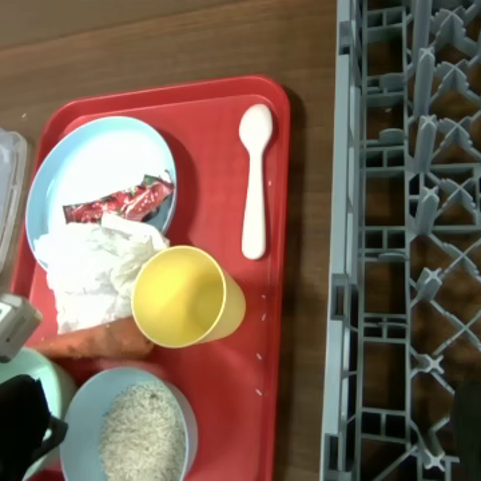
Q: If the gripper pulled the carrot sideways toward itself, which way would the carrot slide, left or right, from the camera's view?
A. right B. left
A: A
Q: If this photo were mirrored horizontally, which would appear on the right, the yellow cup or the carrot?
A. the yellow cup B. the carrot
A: B
